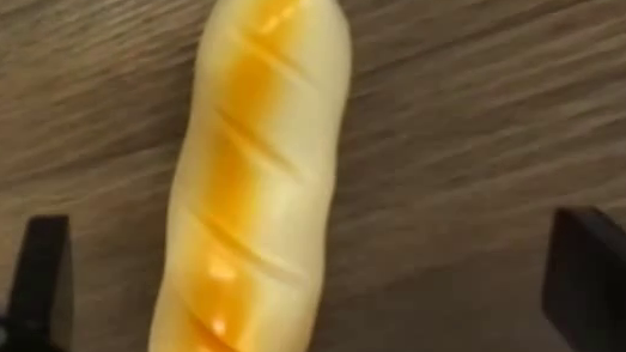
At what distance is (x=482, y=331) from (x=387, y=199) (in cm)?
3.7

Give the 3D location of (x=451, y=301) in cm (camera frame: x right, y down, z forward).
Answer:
(2.9, 2.7, 20.1)

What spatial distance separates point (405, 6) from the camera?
182mm

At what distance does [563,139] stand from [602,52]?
0.75 inches

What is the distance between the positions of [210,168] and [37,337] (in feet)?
0.22

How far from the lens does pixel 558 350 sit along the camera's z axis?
20.5 cm

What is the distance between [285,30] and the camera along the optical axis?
0.545ft

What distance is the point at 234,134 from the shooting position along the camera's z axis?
0.554ft

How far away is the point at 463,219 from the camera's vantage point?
0.20m

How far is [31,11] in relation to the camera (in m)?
0.18

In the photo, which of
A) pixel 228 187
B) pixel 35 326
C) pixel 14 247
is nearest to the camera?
pixel 35 326

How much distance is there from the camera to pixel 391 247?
0.645ft

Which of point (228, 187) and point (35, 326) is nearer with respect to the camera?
point (35, 326)

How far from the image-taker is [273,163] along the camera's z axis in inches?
6.65

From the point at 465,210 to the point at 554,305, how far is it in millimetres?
32

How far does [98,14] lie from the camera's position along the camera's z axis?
0.589ft

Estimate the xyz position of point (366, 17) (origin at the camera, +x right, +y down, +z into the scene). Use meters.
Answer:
(0.010, -0.032, 0.182)

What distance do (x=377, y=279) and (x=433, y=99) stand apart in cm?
4.1

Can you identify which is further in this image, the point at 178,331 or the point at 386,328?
the point at 386,328

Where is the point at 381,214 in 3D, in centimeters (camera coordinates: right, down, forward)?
(1.4, 0.8, 19.4)

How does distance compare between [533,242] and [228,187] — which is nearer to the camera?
[228,187]

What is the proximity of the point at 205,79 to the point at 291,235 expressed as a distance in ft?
0.12

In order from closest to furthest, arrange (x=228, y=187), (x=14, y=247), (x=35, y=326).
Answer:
(x=35, y=326) → (x=228, y=187) → (x=14, y=247)
